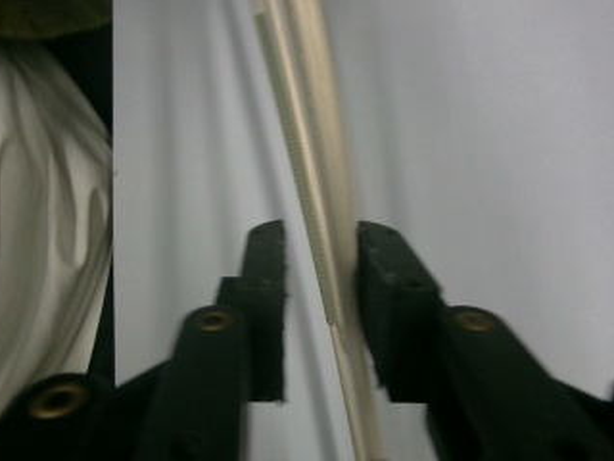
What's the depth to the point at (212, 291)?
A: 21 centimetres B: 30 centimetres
A
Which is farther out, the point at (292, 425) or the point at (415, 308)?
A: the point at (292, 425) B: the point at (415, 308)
A
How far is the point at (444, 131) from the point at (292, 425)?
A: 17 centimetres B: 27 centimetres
A
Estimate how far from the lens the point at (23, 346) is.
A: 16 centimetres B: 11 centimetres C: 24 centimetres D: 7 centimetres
C
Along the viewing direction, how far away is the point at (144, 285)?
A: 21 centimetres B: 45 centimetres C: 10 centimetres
A
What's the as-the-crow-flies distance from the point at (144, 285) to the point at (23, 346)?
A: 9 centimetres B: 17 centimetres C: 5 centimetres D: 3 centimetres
A
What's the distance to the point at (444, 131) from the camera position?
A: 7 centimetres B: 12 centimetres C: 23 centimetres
C
